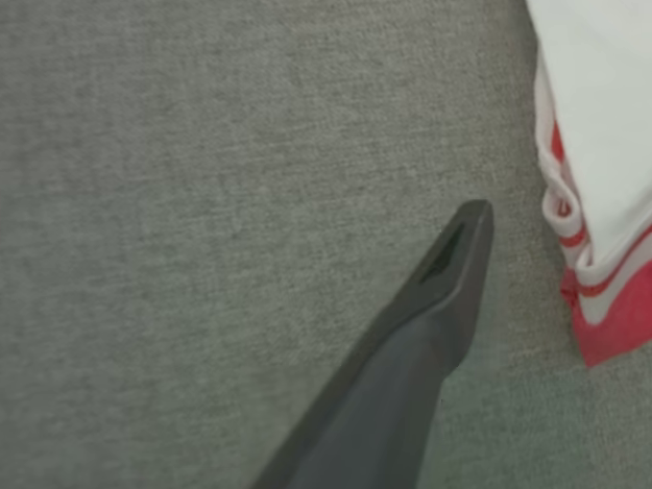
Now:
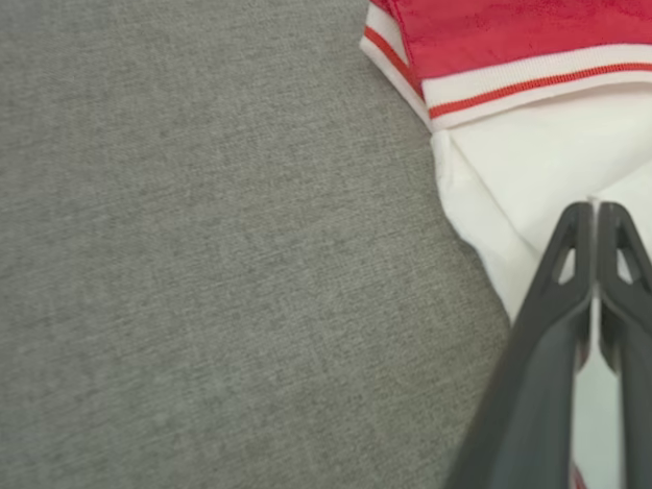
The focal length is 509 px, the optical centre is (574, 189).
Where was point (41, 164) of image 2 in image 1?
out of view
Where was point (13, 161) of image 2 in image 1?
out of view
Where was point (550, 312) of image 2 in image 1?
on the gripper
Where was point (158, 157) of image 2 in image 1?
out of view
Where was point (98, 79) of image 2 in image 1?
out of view
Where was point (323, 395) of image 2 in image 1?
out of view
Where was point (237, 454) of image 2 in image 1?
out of view
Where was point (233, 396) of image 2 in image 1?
out of view
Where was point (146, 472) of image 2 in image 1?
out of view
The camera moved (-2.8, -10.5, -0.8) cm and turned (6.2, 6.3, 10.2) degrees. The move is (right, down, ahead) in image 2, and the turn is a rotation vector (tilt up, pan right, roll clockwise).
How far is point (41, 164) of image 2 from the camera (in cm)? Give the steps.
Same point in image 1: out of view, so can't triangulate
Estimated depth ≈ 14.0 cm
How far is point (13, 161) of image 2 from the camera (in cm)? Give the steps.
Same point in image 1: out of view, so can't triangulate
Estimated depth ≈ 13.8 cm
